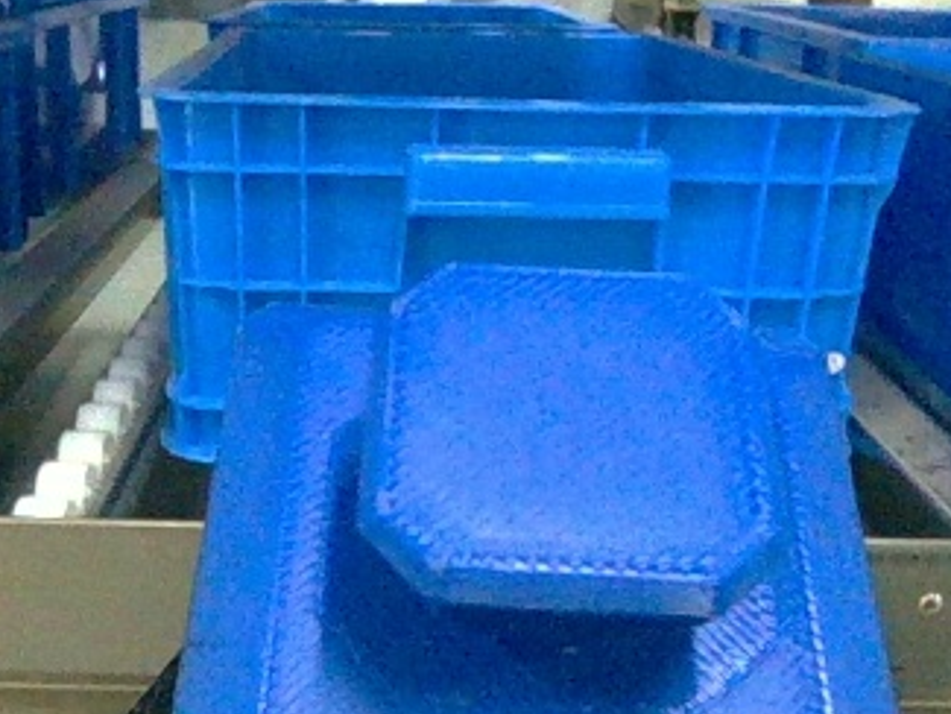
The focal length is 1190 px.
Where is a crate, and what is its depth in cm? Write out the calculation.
Location: (355, 162)
Edge pixels: (171, 249), (893, 173)
Span in the image = √((893 - 171)² + (249 - 173)²) = 726 px
Actual span ≈ 30.4 cm
Distance from the camera = focal length × actual span / span in the image = 1190 × 30.4 / 726 = 49.8 cm
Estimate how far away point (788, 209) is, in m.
0.502
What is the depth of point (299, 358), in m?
0.079
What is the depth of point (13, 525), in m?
0.459
